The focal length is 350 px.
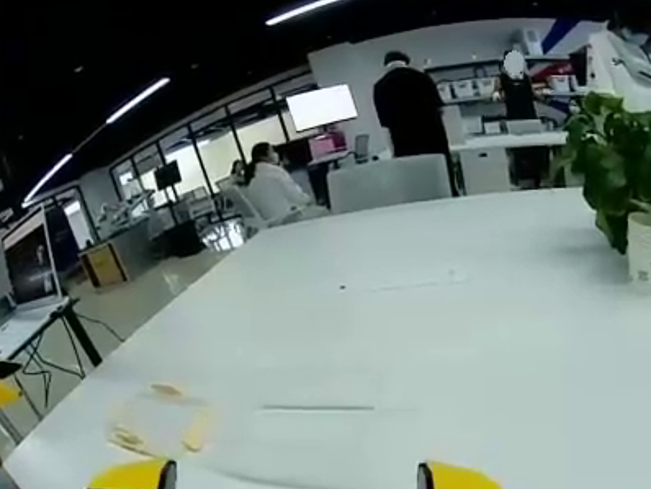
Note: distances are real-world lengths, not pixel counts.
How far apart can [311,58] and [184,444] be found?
18.378 ft

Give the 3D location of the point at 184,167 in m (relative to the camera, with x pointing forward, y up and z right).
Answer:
(5.539, 1.402, -2.397)

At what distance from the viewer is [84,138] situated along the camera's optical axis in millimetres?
4194

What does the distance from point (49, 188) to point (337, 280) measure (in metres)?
6.418

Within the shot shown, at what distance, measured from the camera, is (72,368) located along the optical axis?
7.194 ft

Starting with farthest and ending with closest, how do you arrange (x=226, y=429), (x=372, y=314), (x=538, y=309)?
(x=372, y=314), (x=538, y=309), (x=226, y=429)

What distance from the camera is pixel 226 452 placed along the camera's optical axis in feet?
1.068

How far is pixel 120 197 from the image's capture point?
17.313 ft

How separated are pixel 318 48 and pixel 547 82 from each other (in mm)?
3448

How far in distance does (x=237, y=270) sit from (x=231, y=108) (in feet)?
17.721

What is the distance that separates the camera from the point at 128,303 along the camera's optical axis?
3.473 meters

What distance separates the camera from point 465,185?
2698mm

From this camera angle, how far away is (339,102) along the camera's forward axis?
3.093m

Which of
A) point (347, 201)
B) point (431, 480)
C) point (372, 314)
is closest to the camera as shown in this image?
point (431, 480)

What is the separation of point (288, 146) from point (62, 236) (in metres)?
4.082

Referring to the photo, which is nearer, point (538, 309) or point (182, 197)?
point (538, 309)

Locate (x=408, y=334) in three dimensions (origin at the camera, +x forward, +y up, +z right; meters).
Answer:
(0.466, -0.124, 0.118)

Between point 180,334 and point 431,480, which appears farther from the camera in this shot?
point 180,334

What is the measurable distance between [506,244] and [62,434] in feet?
3.053

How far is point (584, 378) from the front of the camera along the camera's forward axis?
0.932ft

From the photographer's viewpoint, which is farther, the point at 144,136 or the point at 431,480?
the point at 144,136

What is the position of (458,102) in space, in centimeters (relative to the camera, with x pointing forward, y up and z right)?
(433.6, 205.5, 188.4)

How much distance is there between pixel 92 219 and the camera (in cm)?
494.5
